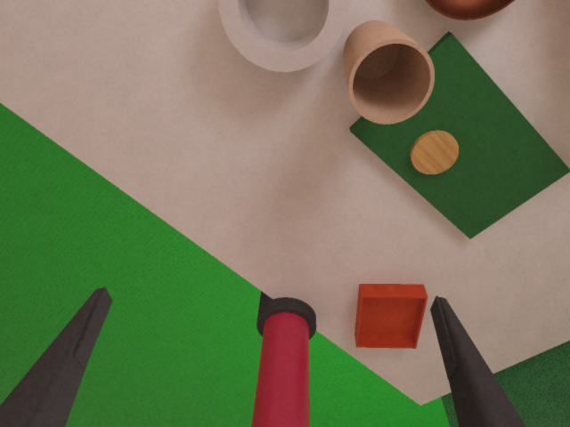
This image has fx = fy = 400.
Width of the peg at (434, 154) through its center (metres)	0.05
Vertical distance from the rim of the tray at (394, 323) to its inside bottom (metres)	0.02
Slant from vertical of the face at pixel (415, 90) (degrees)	1
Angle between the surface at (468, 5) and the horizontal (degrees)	44
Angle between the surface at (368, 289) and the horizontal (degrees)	90
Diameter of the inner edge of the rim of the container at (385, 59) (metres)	0.06
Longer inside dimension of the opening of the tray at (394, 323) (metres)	0.10
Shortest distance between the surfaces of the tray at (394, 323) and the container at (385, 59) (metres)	0.28
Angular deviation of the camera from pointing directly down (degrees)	34
